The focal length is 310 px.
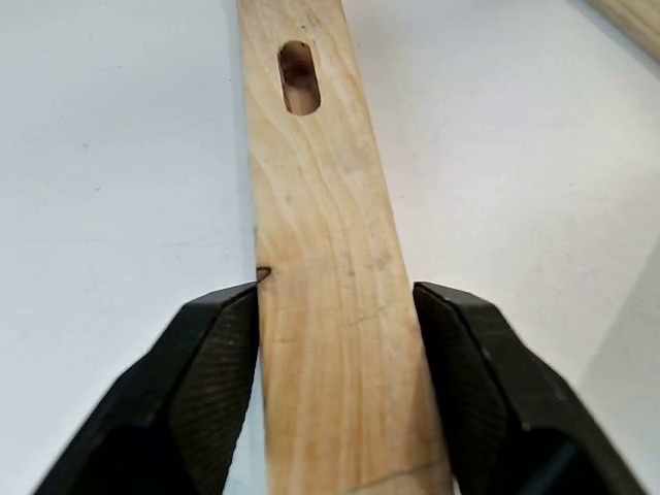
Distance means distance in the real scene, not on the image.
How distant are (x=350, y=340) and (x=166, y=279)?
6.8 centimetres

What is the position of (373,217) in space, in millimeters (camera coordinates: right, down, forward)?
(11, -15, 89)

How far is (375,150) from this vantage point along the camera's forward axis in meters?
0.096

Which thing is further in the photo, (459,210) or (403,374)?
(459,210)

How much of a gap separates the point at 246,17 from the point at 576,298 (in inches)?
5.90

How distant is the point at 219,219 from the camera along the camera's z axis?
11.2 centimetres

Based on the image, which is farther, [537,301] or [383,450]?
[537,301]

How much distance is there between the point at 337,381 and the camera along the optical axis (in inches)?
2.91

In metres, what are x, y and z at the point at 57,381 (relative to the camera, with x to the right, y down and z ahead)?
(-0.086, 0.035, 0.096)

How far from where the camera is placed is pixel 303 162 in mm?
94

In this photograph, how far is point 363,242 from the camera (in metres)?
0.086

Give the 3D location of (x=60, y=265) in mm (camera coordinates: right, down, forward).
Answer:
(-94, -1, 106)

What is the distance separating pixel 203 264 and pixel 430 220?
0.266ft

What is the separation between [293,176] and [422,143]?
58 millimetres

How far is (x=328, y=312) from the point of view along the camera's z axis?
79 millimetres

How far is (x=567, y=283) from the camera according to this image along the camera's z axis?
0.347 ft

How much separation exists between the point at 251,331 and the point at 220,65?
0.380ft

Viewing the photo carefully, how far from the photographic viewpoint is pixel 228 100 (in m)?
0.127

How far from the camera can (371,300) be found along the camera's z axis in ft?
0.264

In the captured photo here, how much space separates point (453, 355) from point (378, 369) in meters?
0.017

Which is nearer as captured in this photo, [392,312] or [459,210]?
[392,312]
